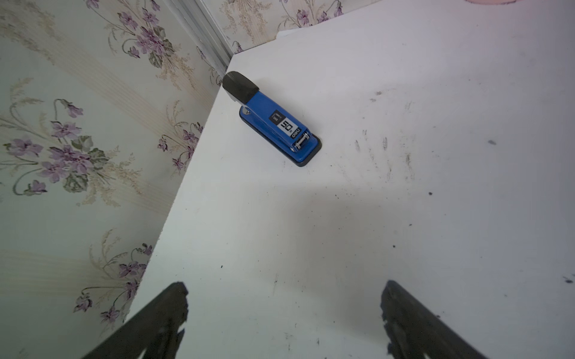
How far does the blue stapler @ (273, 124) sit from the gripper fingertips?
Around 154mm
